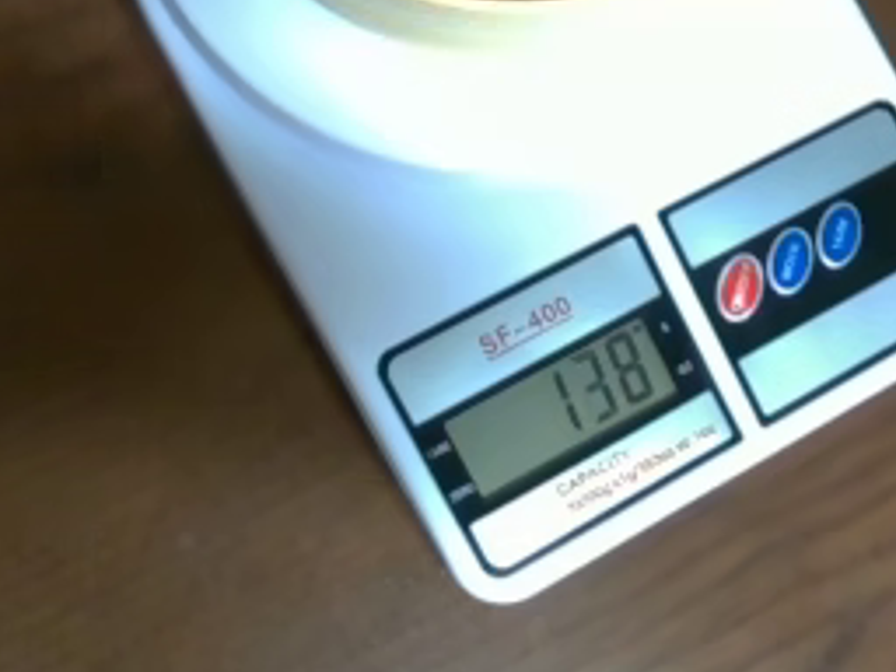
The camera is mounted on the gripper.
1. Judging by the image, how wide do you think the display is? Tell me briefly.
I'd put it at 1.9 centimetres.
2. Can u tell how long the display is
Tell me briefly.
Around 5.1 centimetres, longest side.
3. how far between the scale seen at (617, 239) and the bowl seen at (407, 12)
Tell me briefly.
About 7.3 centimetres, straight-line.
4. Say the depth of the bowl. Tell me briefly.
It's about 20.0 centimetres away.
